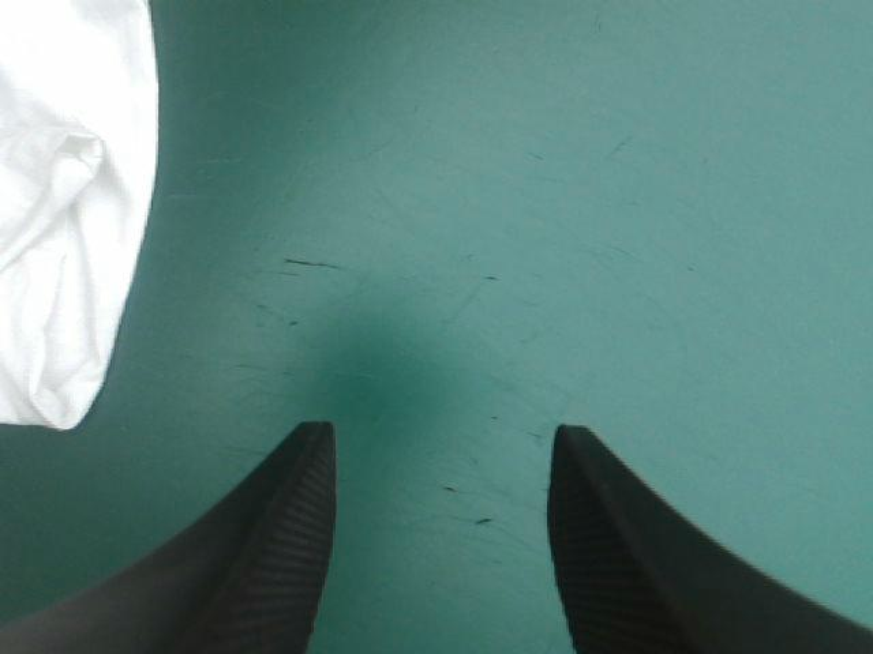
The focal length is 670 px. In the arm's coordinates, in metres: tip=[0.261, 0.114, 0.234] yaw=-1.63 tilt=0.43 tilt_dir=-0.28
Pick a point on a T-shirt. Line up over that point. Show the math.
T-shirt: pixel (63, 206)
Where the gripper would land: (397, 395)
Error right in the picture ~ -0.122 m
Error up in the picture ~ 0.069 m
Picture right, in the arm's axes = (cos(yaw), sin(yaw)) = (cos(-1.63), sin(-1.63)) = (-0.059, -0.998)
Picture up, in the arm's axes = (-sin(yaw), cos(yaw)) = (0.998, -0.059)
Move = error right * picture right + error up * picture up = -0.122 * (-0.059, -0.998) + 0.069 * (0.998, -0.059) = (0.076, 0.118) m
Target = tip + move = (0.261, 0.114) + (0.076, 0.118) = (0.337, 0.232) m
Length of the move = sqrt(0.076**2 + 0.118**2) = 0.140 m
Lined up already (within 0.02 m)? 0.140 >= 0.02, so no
